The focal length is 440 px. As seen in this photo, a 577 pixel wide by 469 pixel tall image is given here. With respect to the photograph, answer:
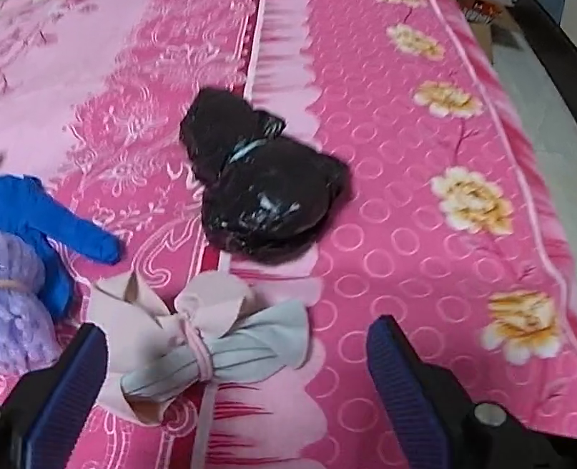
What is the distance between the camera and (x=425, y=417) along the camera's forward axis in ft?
0.261

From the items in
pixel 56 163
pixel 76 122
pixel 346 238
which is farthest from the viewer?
pixel 76 122

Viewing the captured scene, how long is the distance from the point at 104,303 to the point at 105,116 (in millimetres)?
200

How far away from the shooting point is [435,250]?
0.696ft

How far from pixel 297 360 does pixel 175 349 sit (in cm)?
5.2

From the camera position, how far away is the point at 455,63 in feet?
1.061

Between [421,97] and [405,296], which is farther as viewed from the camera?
[421,97]

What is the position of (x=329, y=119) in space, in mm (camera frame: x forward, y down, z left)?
(272, -72, -27)

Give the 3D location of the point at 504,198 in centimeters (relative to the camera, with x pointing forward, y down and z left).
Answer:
(24.0, -2.0, -13.0)

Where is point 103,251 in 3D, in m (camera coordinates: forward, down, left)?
(0.213, 0.010, 0.095)

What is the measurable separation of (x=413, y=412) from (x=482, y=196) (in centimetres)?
18.3

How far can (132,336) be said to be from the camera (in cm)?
14.3

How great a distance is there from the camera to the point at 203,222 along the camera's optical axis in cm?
20.8

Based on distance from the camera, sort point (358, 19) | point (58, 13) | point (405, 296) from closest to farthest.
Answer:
1. point (405, 296)
2. point (358, 19)
3. point (58, 13)

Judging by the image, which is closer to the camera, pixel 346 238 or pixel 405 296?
pixel 405 296

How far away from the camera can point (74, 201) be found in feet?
0.823

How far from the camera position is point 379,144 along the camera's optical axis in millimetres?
256

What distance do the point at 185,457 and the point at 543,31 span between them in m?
1.626

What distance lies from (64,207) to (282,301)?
15.4cm

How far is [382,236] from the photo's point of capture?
0.707ft

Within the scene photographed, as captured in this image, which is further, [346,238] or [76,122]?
[76,122]

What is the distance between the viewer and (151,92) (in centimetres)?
30.9

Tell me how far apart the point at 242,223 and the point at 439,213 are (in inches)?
4.21
